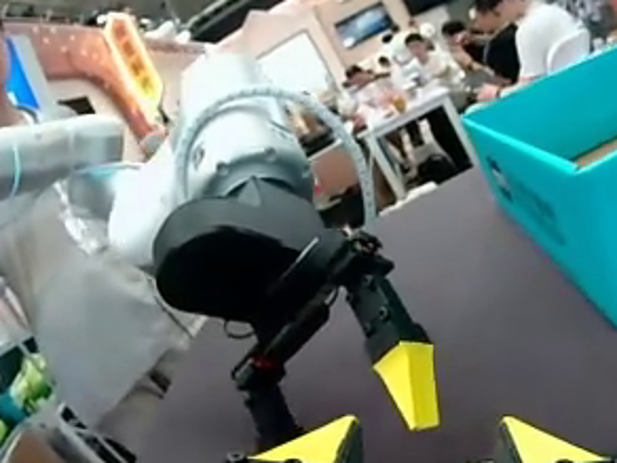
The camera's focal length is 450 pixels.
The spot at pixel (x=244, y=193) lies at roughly 27.7 centimeters from the camera.
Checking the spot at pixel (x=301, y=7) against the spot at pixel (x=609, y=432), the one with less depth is the spot at pixel (x=609, y=432).
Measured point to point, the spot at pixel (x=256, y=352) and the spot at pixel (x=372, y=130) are 233.5 centimeters apart.
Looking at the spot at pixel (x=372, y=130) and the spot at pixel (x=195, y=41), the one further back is the spot at pixel (x=195, y=41).
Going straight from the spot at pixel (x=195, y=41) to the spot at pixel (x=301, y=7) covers 185.5 centimeters.
